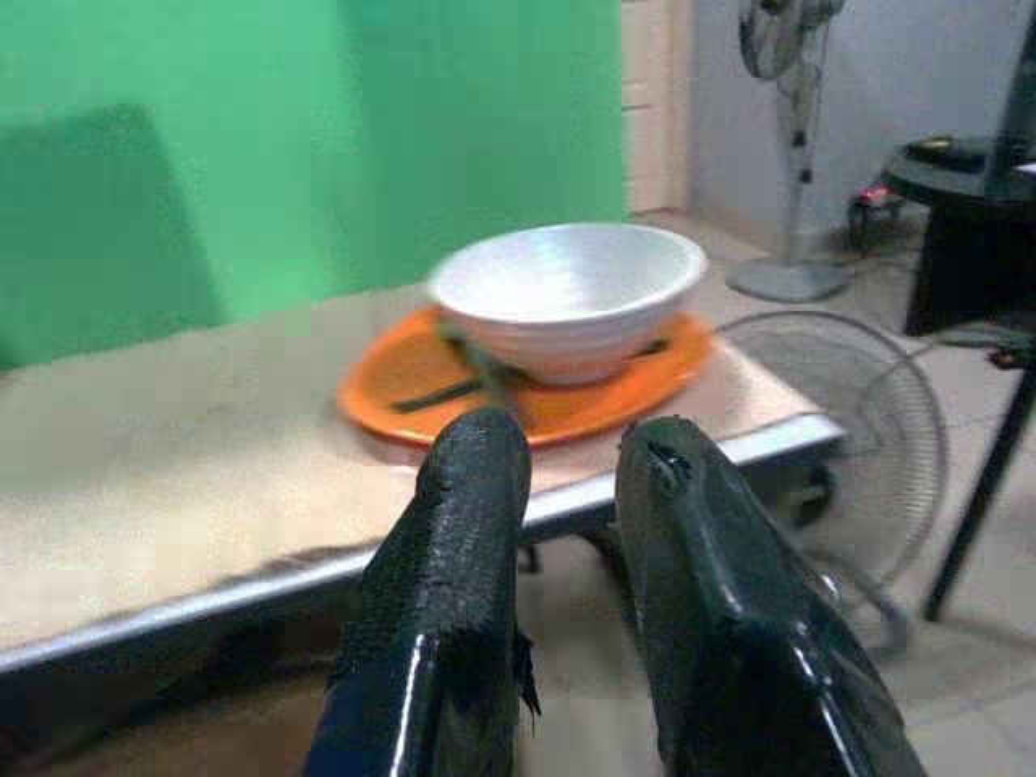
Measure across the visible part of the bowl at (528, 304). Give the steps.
Actual size ~ 13.1 cm
Edges: (439, 304), (682, 304)
Size in pixels = 682 - 439 = 243 px
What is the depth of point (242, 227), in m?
0.531
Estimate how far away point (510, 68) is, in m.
0.529
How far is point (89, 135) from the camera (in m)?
0.479
